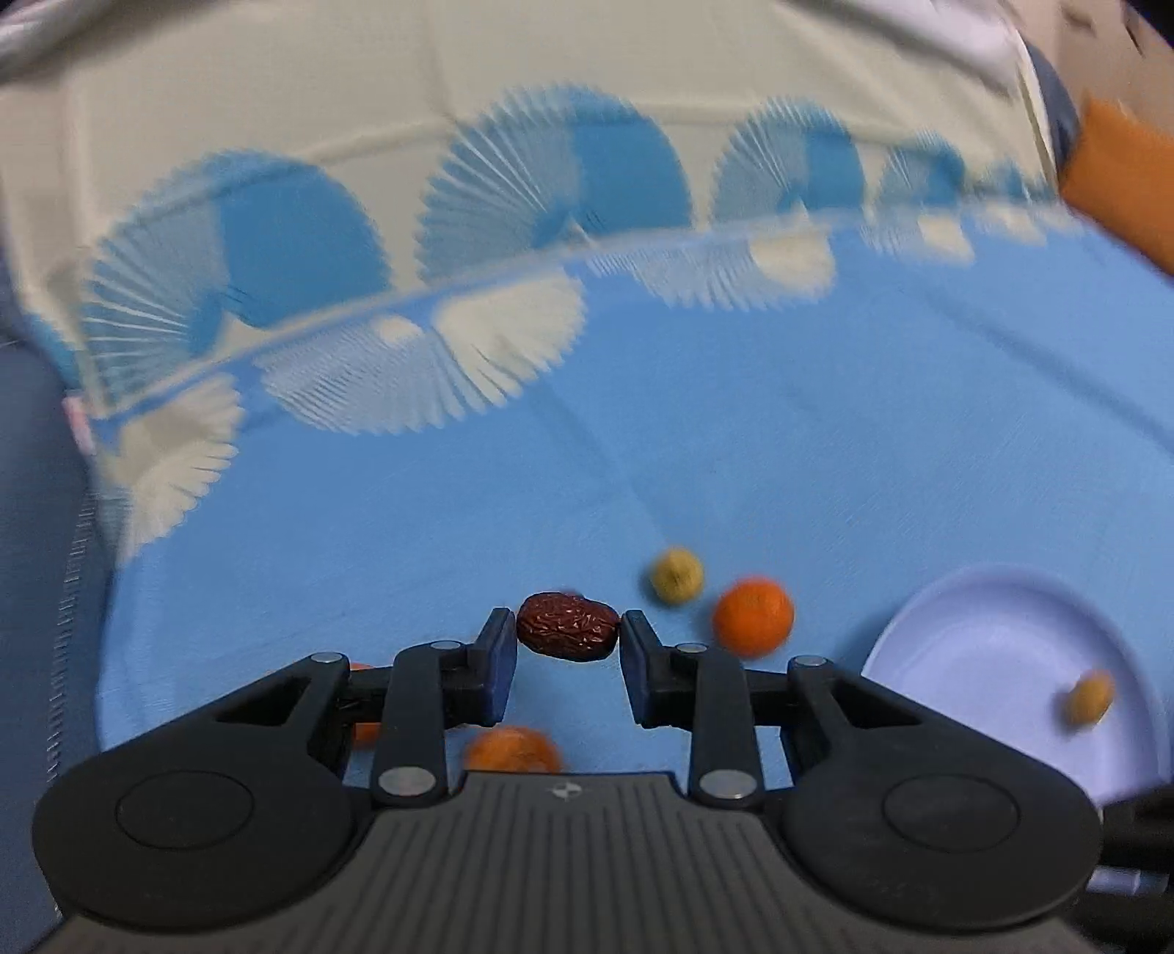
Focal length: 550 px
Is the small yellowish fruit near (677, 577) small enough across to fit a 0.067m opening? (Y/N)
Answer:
Y
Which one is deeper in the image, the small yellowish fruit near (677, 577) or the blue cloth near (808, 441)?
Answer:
the blue cloth
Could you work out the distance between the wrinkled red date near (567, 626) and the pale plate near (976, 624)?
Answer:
0.21m
